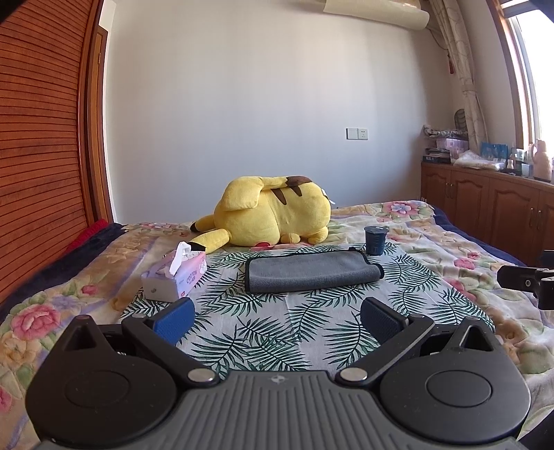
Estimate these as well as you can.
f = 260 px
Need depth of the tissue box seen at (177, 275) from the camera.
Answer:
47.7 cm
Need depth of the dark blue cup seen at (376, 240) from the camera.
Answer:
66.6 cm
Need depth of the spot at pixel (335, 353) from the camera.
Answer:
33.3 cm
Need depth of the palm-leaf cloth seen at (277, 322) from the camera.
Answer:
42.1 cm
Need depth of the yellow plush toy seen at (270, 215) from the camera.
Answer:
83.1 cm
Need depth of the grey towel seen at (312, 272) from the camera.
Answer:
57.9 cm
